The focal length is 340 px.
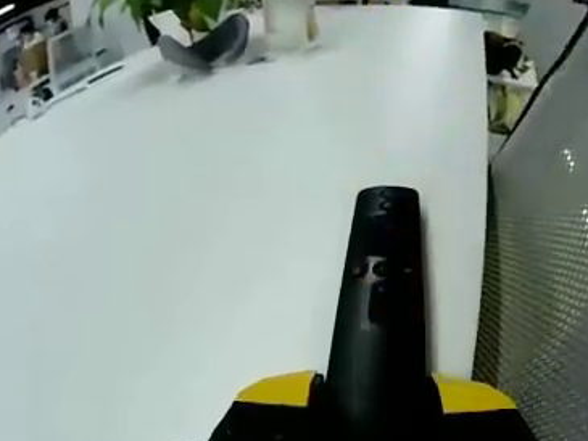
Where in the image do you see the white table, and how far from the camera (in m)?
(136,226), 0.234 m

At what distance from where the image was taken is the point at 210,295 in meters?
0.17

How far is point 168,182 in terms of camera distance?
0.896ft

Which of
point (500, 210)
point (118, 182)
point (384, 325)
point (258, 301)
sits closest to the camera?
point (384, 325)

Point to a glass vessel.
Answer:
[284, 13]

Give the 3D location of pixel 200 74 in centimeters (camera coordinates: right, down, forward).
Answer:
(-17.5, -24.6, 54.4)

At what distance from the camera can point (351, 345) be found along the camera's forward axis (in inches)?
4.61

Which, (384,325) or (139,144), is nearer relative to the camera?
(384,325)

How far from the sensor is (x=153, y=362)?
0.484 feet

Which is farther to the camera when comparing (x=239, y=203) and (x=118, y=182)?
(x=118, y=182)

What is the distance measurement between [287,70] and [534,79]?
881mm

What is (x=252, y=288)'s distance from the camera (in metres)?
0.17

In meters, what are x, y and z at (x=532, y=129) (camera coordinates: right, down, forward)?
(0.155, -0.061, 0.179)

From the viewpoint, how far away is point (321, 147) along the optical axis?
276 millimetres

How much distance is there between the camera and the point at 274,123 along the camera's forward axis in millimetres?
328

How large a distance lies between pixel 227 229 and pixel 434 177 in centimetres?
14.3

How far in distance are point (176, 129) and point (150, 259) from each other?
204 millimetres

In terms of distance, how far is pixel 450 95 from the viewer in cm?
33.8

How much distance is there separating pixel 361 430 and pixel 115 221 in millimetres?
229

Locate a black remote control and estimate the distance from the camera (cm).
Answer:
(385, 314), 12.0 cm
